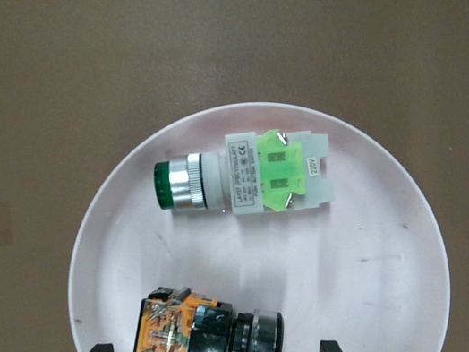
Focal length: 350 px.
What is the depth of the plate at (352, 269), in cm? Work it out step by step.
Real size ≈ 18.2 cm
Edge pixels: (71, 266), (447, 266)
Size in the image = 447 - 71 = 376 px
Depth = focal length * real size / size in the image = 350 * 18.2 / 376 = 16.9 cm
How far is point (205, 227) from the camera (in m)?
0.184
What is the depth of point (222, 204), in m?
0.163
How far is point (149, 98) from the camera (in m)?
0.184
